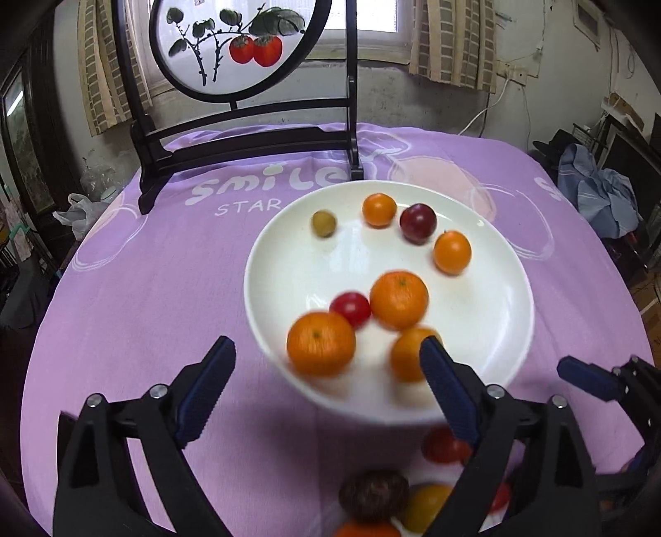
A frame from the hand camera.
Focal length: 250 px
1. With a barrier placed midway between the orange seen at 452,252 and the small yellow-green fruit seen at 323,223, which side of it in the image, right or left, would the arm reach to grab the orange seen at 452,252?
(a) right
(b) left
a
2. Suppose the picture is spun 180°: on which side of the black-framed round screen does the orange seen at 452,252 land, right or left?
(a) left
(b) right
a
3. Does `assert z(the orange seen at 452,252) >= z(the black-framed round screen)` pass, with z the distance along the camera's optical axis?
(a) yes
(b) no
b
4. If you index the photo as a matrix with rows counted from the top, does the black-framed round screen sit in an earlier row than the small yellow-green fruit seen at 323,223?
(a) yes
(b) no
a
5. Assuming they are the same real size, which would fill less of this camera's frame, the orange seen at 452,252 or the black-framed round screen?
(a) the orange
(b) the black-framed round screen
b
